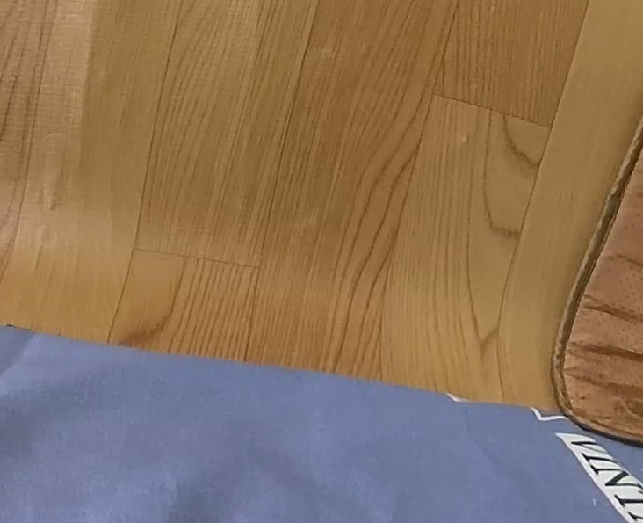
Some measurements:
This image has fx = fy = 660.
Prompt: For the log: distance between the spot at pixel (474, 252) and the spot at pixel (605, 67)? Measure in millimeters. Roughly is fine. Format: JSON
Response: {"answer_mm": 171}

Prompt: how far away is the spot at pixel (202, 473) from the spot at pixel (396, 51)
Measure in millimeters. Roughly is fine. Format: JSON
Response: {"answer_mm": 301}

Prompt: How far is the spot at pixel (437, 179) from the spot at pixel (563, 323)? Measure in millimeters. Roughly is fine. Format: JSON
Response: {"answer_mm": 143}

